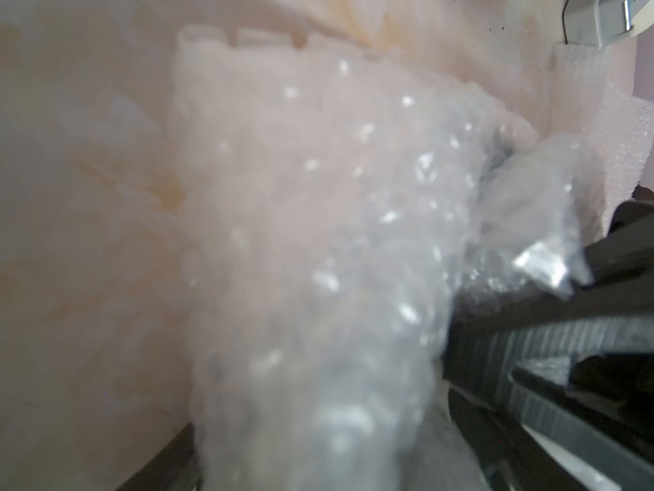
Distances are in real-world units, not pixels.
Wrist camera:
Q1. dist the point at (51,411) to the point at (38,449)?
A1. 0.8 cm.

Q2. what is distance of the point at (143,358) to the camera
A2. 8.4 cm.

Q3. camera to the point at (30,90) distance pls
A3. 6.6 cm.

